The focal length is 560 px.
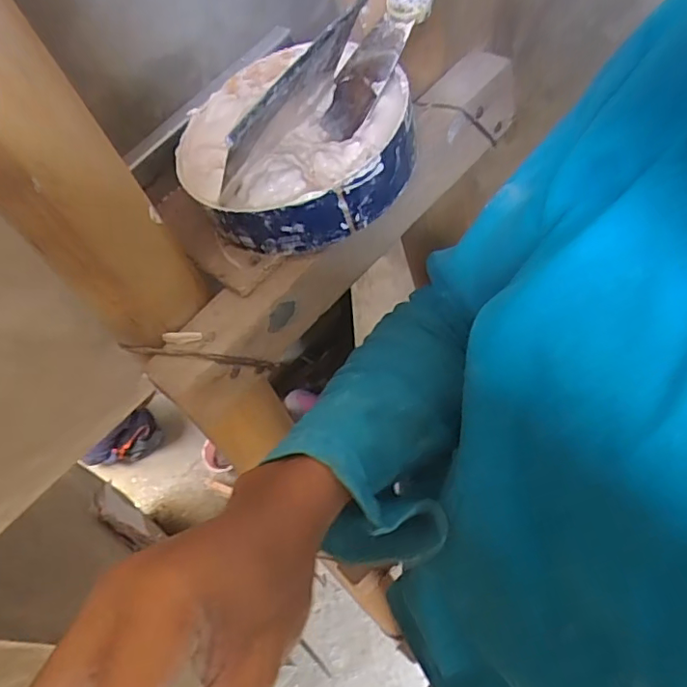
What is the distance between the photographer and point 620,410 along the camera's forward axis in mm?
219

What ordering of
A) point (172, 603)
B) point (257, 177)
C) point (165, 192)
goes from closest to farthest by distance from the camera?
point (172, 603)
point (257, 177)
point (165, 192)

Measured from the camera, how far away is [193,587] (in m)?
0.19

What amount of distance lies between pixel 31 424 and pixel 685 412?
48.4 centimetres

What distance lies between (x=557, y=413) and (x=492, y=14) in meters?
0.68

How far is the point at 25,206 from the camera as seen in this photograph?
0.25 meters

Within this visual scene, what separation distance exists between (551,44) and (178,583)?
79.2 centimetres

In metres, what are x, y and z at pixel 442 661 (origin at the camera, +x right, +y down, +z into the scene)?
(0.072, 0.233, 0.408)

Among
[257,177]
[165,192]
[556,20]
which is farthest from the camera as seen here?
[556,20]

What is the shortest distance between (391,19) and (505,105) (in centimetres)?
11.5

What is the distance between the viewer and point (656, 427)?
20.7cm

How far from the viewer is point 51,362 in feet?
1.51

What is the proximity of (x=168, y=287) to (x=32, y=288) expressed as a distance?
16.2 cm

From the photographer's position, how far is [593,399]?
0.750 feet

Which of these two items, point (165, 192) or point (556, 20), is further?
point (556, 20)

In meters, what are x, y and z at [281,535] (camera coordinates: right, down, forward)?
(-0.026, 0.080, 0.231)

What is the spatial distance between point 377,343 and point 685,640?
0.23 m

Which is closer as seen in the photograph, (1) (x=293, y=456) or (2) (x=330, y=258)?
(1) (x=293, y=456)

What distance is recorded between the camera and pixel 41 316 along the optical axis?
1.410 ft

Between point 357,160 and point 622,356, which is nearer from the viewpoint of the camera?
point 622,356

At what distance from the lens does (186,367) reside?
12.26 inches

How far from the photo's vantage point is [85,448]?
54.8 cm

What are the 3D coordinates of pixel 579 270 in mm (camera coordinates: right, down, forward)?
(99, -31, 234)
